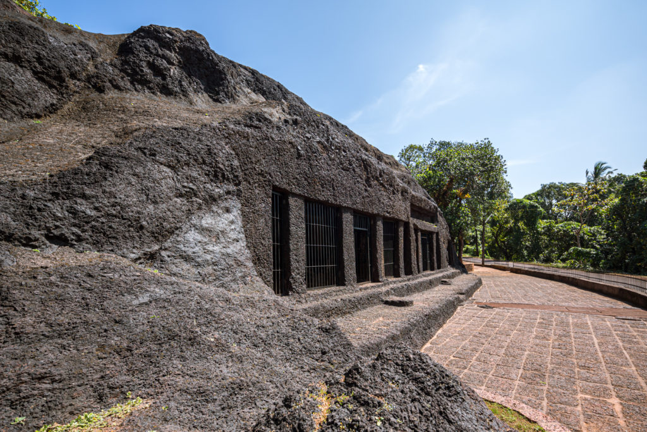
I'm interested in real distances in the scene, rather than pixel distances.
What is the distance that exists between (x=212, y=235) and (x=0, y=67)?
3615 millimetres

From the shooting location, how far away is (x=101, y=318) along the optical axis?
219cm

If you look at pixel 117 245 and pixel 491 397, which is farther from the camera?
pixel 491 397

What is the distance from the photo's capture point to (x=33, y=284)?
2.16 metres

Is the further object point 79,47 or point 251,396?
point 79,47

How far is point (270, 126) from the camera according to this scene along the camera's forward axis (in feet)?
16.5

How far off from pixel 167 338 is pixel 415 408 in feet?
6.11

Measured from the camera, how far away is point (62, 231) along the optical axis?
2648 mm

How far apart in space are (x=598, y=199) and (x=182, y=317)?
104ft

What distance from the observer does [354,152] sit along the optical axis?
725 centimetres

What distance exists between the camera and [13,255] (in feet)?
7.69

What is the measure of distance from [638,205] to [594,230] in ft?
18.5

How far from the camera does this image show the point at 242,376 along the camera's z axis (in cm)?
229

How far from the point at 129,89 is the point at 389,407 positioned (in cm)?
583

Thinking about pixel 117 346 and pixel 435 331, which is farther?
pixel 435 331

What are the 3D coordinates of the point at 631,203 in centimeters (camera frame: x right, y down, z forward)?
(1727, -67, 1756)

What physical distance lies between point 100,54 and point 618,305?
13733mm

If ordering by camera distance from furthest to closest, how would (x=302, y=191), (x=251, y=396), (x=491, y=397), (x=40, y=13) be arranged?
(x=40, y=13) → (x=302, y=191) → (x=491, y=397) → (x=251, y=396)

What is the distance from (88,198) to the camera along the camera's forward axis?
2.83 m

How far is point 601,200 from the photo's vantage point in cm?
2370

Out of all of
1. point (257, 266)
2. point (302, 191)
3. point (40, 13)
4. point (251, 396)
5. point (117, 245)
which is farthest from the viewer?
point (40, 13)

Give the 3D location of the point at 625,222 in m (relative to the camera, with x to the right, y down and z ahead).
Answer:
(17.65, 0.41, 18.33)

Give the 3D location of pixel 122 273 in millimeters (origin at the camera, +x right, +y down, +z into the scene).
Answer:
(-1644, 470, 2559)
